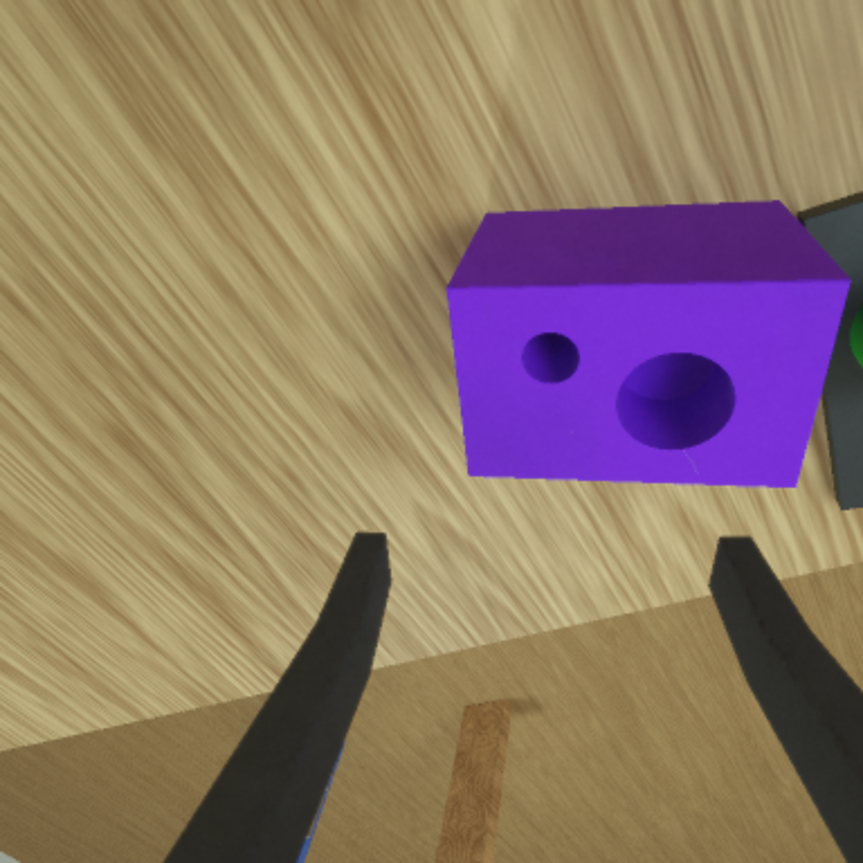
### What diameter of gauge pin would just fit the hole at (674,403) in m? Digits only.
0.035

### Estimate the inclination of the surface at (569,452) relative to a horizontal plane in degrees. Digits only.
0

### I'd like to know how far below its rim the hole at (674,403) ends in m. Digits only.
0.031

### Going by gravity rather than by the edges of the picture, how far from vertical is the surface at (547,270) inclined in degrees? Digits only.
0

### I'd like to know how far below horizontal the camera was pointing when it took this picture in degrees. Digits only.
53

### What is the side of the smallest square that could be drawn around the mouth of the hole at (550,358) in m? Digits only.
0.018

